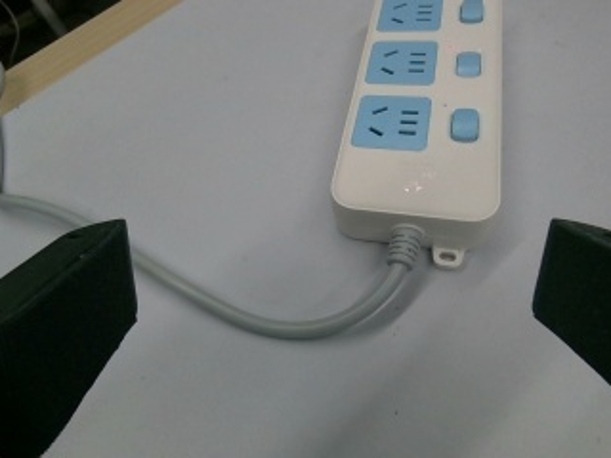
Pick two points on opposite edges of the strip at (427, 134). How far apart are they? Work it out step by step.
Physical span ≈ 7.1 cm
Edge pixels: (342, 134), (501, 134)
Span in the image = 501 − 342 = 159 px
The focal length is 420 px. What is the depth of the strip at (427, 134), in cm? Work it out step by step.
Distance from the camera = focal length × physical span ÷ span in the image = 420 × 7.1 ÷ 159 = 18.8 cm
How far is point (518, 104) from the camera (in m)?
0.222
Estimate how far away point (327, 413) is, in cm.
16.5
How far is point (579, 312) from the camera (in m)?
0.082
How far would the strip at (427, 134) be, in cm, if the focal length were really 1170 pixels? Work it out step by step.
Distance from the camera = focal length × physical span ÷ span in the image = 1170 × 7.1 ÷ 159 = 52.2 cm
